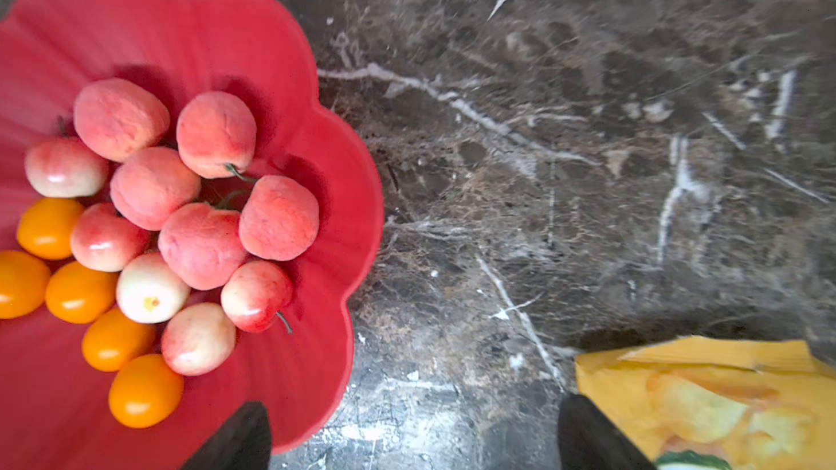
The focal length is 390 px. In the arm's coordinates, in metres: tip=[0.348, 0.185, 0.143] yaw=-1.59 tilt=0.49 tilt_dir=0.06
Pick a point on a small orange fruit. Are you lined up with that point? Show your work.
Small orange fruit: at (47, 222)
Spot straight below the gripper: (426, 297)
Error right in the picture ~ -0.207 m
Error up in the picture ~ 0.041 m
Picture right, in the arm's axes = (cos(yaw), sin(yaw)) = (cos(-1.59), sin(-1.59)) = (-0.019, -1.000)
Picture up, in the arm's axes = (-sin(yaw), cos(yaw)) = (1.000, -0.019)
Move = error right * picture right + error up * picture up = -0.207 * (-0.019, -1.000) + 0.041 * (1.000, -0.019) = (0.045, 0.206) m
Target = tip + move = (0.348, 0.185) + (0.045, 0.206) = (0.393, 0.391) m
Distance to move = sqrt(0.045**2 + 0.206**2) = 0.211 m
Lined up (within 0.02 m)? 0.211 >= 0.02, so no
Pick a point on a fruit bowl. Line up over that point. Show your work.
Fruit bowl: at (97, 21)
Spot straight below the gripper: (426, 297)
Error right in the picture ~ -0.174 m
Error up in the picture ~ 0.140 m
Picture right, in the arm's axes = (cos(yaw), sin(yaw)) = (cos(-1.59), sin(-1.59)) = (-0.019, -1.000)
Picture up, in the arm's axes = (-sin(yaw), cos(yaw)) = (1.000, -0.019)
Move = error right * picture right + error up * picture up = -0.174 * (-0.019, -1.000) + 0.140 * (1.000, -0.019) = (0.143, 0.171) m
Target = tip + move = (0.348, 0.185) + (0.143, 0.171) = (0.491, 0.356) m
Distance to move = sqrt(0.143**2 + 0.171**2) = 0.223 m
Lined up before the move (within 0.02 m)? 0.223 >= 0.02, so no
